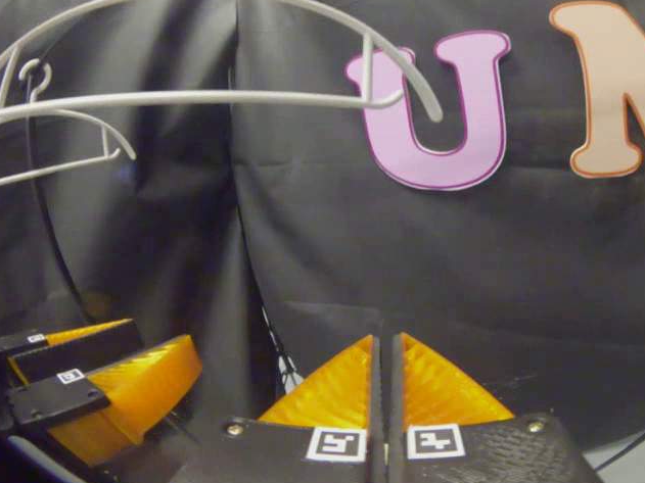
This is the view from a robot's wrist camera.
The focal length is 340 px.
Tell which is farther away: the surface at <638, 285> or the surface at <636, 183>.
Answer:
The surface at <638, 285>
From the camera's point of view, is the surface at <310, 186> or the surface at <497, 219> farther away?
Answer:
The surface at <310, 186>
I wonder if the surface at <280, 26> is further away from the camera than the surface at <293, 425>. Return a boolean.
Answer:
True
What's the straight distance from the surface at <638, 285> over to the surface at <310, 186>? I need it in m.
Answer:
About 0.649 metres
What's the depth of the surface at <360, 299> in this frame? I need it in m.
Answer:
About 0.670 metres
